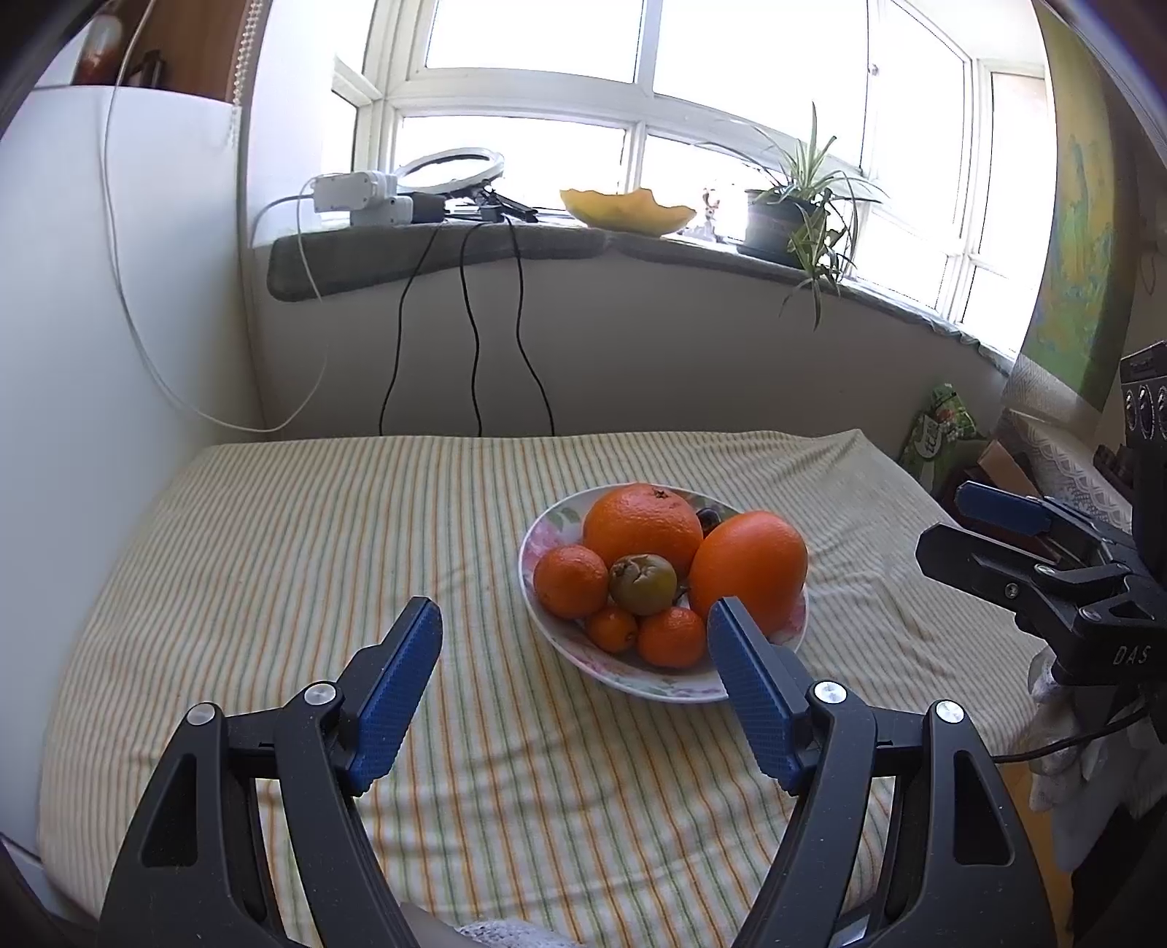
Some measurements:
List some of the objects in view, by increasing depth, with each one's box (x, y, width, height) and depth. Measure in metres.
- orange fruit: [636, 607, 70, 62], 0.211 m
- orange fruit: [532, 545, 76, 75], 0.213 m
- orange fruit: [689, 511, 119, 124], 0.215 m
- orange fruit: [585, 605, 52, 49], 0.216 m
- orange fruit: [582, 483, 121, 92], 0.250 m
- floral plate: [518, 484, 290, 220], 0.295 m
- white power adapter: [312, 171, 102, 55], 0.406 m
- potted spider plant: [739, 104, 138, 224], 0.443 m
- yellow bowl: [560, 188, 137, 49], 0.471 m
- green plastic bag: [899, 384, 88, 113], 0.675 m
- white ring light: [392, 147, 113, 48], 0.709 m

